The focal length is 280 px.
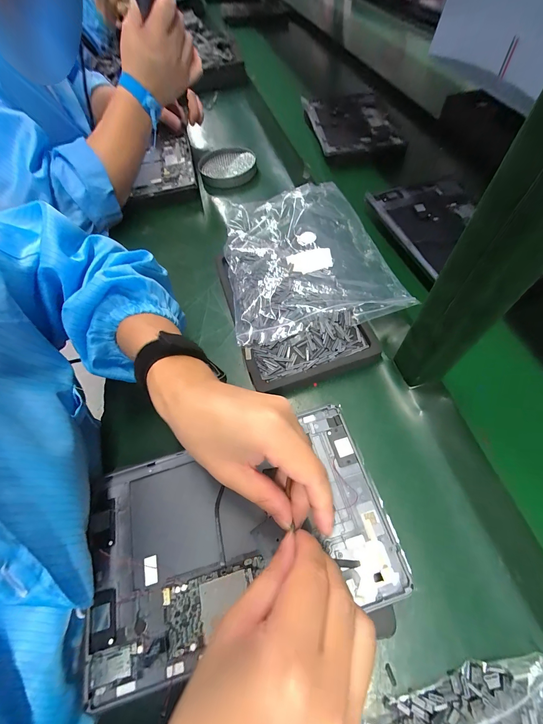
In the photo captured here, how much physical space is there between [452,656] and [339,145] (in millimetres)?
756

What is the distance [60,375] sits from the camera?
25.8 cm

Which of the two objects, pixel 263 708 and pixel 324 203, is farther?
pixel 324 203

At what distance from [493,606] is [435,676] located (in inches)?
2.83

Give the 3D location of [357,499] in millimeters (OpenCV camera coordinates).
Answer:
(78, 124, 243)

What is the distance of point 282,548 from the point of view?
0.167m

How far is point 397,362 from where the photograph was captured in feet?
1.029

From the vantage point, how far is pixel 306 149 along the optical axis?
618mm

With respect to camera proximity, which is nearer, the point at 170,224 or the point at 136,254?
the point at 136,254

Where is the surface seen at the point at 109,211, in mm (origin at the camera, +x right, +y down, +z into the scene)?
(-256, -239, 481)

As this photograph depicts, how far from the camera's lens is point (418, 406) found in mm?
301

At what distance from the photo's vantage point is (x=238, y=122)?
0.698 m

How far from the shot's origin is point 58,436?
22.5cm

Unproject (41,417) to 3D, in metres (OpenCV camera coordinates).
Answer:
(-0.175, 0.044, 0.225)

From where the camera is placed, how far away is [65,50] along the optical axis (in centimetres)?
54.7

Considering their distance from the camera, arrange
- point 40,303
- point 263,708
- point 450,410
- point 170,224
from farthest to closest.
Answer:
point 170,224 → point 450,410 → point 40,303 → point 263,708

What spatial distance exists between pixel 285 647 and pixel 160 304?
10.21 inches

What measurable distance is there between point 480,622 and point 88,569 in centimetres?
31.0

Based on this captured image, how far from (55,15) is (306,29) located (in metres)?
0.782

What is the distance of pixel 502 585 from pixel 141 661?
0.965 ft

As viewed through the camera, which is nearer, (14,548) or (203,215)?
(14,548)

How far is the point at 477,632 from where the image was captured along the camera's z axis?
0.206m

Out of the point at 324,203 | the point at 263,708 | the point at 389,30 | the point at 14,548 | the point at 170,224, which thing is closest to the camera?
the point at 263,708
